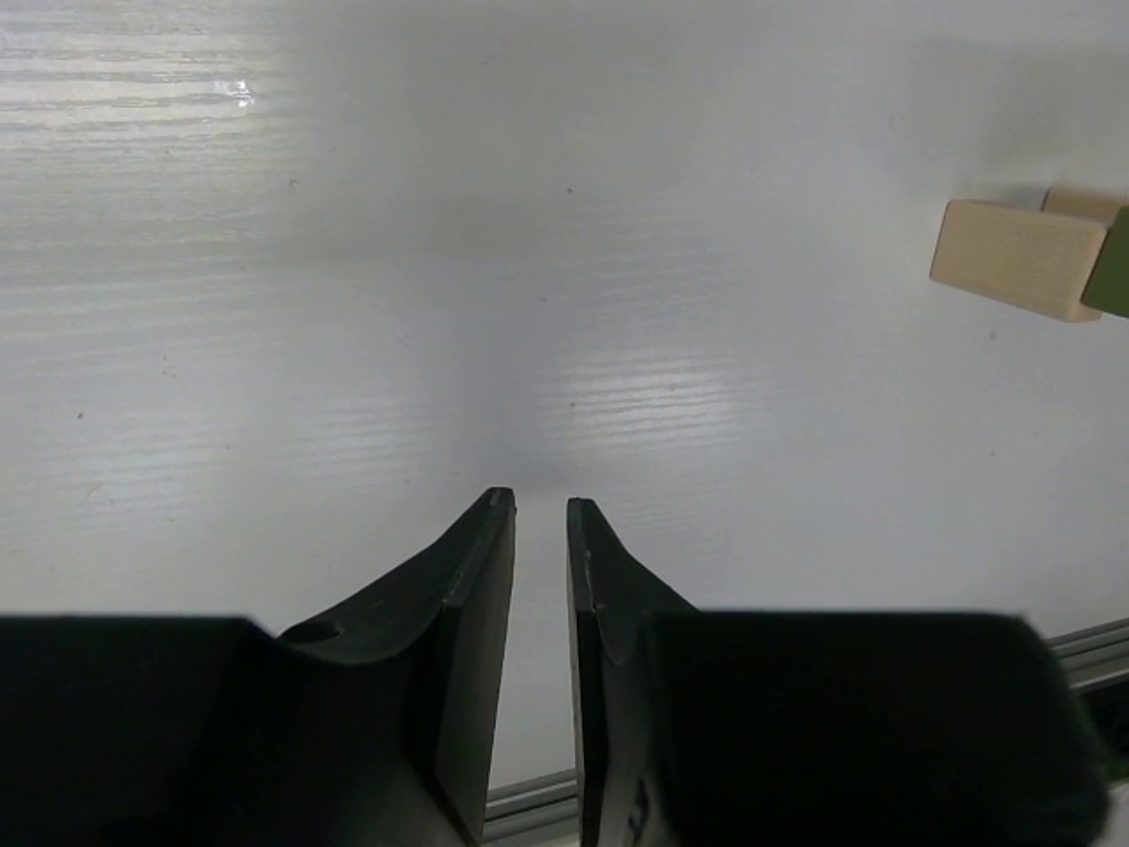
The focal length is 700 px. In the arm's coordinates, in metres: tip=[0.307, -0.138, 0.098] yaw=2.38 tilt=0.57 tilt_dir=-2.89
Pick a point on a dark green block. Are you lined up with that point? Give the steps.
Dark green block: at (1106, 290)
Going straight down, the gripper lands at: (461, 379)
Error right in the picture ≈ 0.183 m
Error up in the picture ≈ 0.032 m
Picture right, in the arm's axes = (cos(yaw), sin(yaw)) = (cos(2.38), sin(2.38)) = (-0.724, 0.690)
Picture up, in the arm's axes = (-sin(yaw), cos(yaw)) = (-0.690, -0.724)
Move = error right · picture right + error up · picture up = 0.183 · (-0.724, 0.690) + 0.032 · (-0.690, -0.724) = (-0.155, 0.103) m
New position = tip + move = (0.307, -0.138) + (-0.155, 0.103) = (0.152, -0.035) m
Distance to move = √((-0.155)² + 0.103²) = 0.186 m
Lined up (within 0.02 m)? 0.186 ≥ 0.02, so no
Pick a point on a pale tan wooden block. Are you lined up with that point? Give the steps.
Pale tan wooden block: at (1029, 260)
Going straight down, the gripper lands at: (461, 379)
Error right in the picture ≈ 0.181 m
Error up in the picture ≈ 0.036 m
Picture right, in the arm's axes = (cos(yaw), sin(yaw)) = (cos(2.38), sin(2.38)) = (-0.724, 0.690)
Picture up, in the arm's axes = (-sin(yaw), cos(yaw)) = (-0.690, -0.724)
Move = error right · picture right + error up · picture up = 0.181 · (-0.724, 0.690) + 0.036 · (-0.690, -0.724) = (-0.156, 0.099) m
New position = tip + move = (0.307, -0.138) + (-0.156, 0.099) = (0.151, -0.039) m
Distance to move = √((-0.156)² + 0.099²) = 0.185 m
Lined up (within 0.02 m)? 0.185 ≥ 0.02, so no
